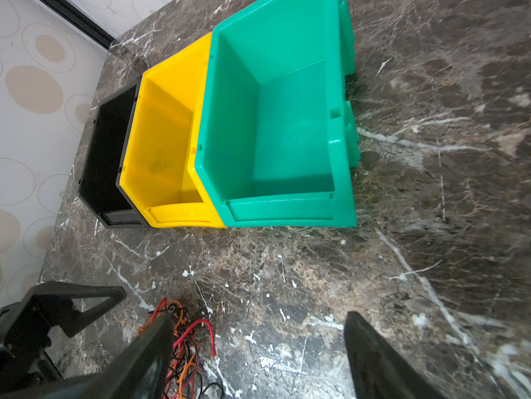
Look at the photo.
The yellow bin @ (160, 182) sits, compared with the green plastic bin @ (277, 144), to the left in the photo.
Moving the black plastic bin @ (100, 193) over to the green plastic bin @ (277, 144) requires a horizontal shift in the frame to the right.
